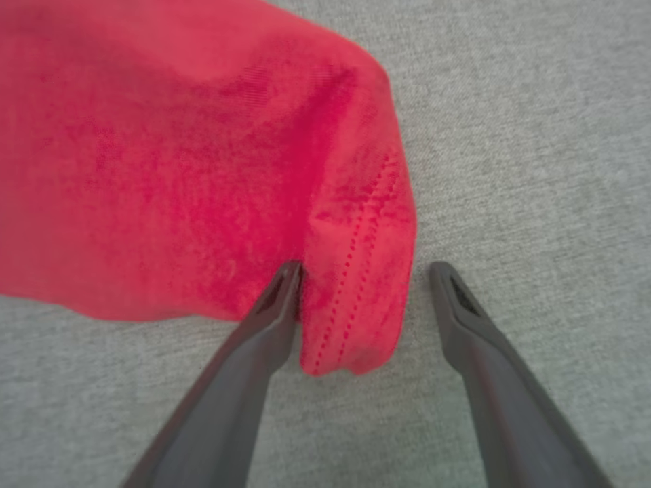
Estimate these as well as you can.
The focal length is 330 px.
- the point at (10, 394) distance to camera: 0.103 m
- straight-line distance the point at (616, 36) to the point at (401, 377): 0.134 m
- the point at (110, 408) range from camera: 0.098 m
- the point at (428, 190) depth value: 0.099 m
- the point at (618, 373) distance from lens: 0.082 m
